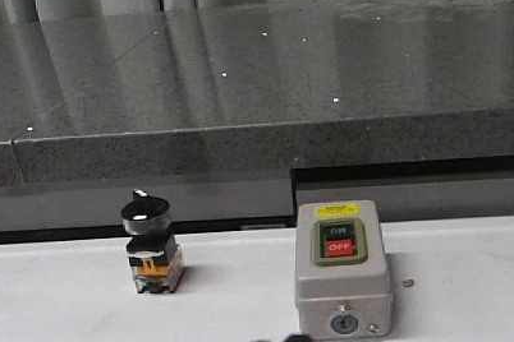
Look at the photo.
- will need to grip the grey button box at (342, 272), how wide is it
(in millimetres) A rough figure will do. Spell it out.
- Fifty-seven millimetres.
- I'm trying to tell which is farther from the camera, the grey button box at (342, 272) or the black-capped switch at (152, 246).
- The black-capped switch.
